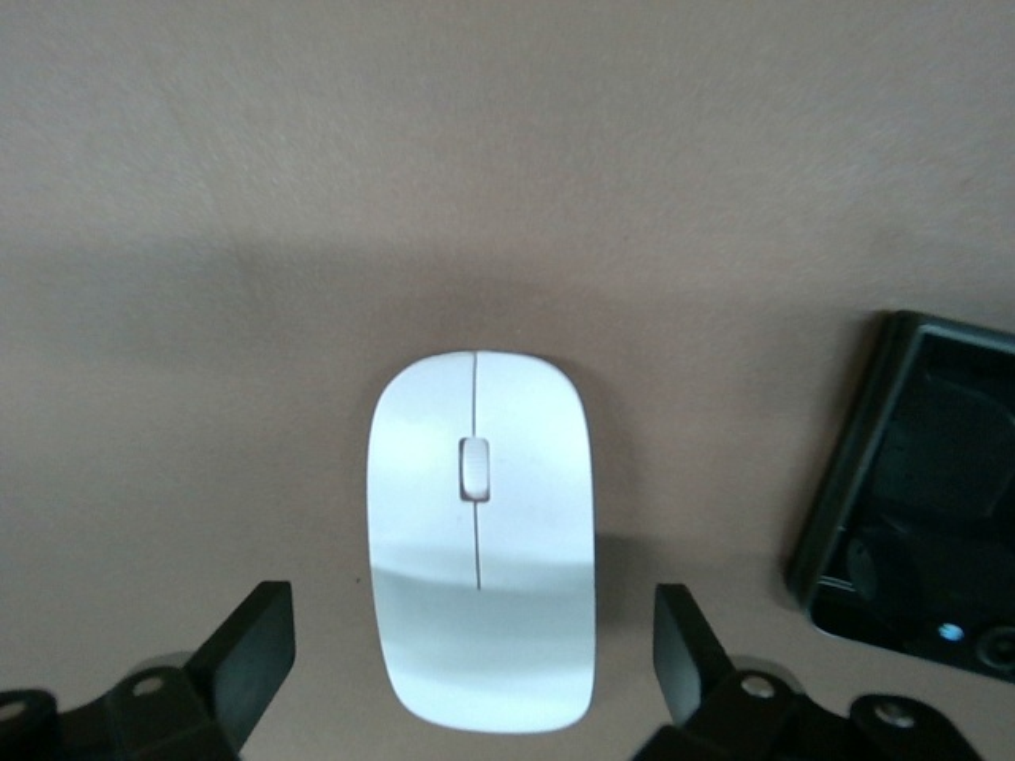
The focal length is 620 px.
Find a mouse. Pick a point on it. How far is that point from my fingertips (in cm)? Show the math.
Where the fingertips would meet: at (473, 619), depth ≈ 16.4 cm
Mouse: at (481, 522), depth ≈ 14.5 cm
Forward = object depth − fingertip depth = 14.5 − 16.4 = -1.9 cm
Right of the fingertips ≈ 0.3 cm
Down from the fingertips ≈ -3.1 cm
Total distance = √(forward² + right² + down²) = √((-1.9)² + 0.3² + (-3.1)²) = 3.6 cm
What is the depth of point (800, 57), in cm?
13.8
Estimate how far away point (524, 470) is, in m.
0.142
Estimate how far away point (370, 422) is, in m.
0.168
